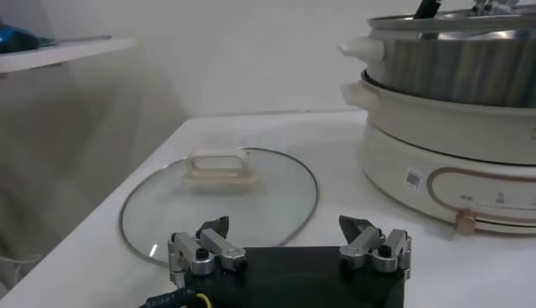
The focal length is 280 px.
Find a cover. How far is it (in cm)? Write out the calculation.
Pixel: (219, 202)
Edges: (119, 220), (317, 184)
Span in pixels = √((317 − 119)² + (220 − 184)²) = 201 px
Real span ≈ 28.5 cm
Depth = focal length × real span / span in pixels = 280 × 28.5 / 201 = 39.7 cm
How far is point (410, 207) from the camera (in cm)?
35.8
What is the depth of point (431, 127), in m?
0.288
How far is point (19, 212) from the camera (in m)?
0.945
